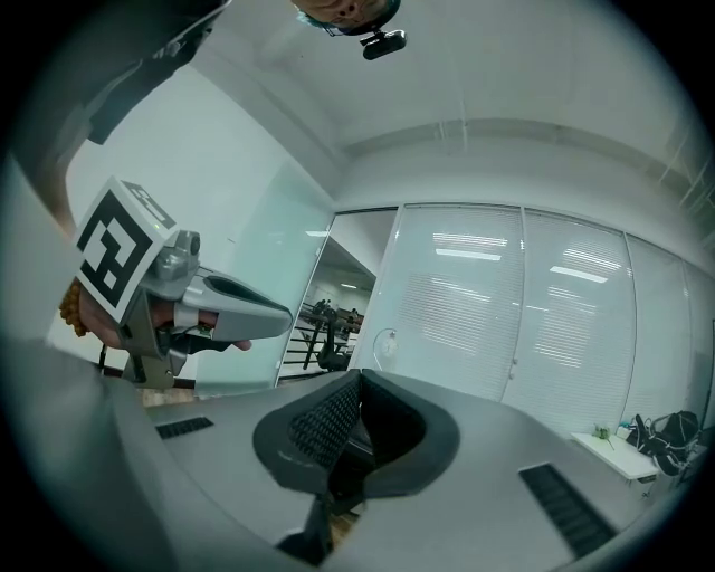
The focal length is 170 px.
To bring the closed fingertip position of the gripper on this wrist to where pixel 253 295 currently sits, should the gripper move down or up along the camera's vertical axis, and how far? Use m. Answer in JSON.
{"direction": "up", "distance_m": 0.042}

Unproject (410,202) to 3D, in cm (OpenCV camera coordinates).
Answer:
(48.9, -78.6, 147.6)

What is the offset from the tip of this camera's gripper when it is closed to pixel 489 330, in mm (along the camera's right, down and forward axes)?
(823, 227, 776)

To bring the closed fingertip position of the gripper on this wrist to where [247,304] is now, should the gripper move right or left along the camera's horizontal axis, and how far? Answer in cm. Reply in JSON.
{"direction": "left", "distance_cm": 8.6}

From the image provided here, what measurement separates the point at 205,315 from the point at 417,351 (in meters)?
1.205

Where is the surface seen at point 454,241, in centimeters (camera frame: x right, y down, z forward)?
(73.0, -33.4, 117.8)

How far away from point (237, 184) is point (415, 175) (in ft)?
5.634

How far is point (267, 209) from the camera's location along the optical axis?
1407 mm

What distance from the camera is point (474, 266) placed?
104.9 cm

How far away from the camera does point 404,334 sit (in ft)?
3.869

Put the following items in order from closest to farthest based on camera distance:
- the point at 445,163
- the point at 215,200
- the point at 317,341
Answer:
the point at 215,200 < the point at 445,163 < the point at 317,341

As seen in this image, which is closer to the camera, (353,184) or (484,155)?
(484,155)

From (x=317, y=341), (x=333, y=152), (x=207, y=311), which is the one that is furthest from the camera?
(x=317, y=341)

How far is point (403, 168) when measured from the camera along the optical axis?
167.8 centimetres

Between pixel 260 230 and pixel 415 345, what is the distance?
1626mm

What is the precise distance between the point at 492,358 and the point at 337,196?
7.885 ft

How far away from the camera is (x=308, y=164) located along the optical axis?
1.768m

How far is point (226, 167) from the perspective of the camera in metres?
1.032

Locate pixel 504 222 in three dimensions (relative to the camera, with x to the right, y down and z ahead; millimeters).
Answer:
(1080, -465, 985)

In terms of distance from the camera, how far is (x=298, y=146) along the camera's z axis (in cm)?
161.1

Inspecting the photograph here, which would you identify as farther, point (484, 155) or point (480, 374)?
point (484, 155)

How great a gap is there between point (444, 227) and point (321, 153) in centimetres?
183.4

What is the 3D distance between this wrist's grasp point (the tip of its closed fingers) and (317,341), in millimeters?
2630

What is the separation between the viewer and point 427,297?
1176 mm

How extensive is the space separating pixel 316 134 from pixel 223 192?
1.446m

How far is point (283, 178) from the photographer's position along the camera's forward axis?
145.0cm
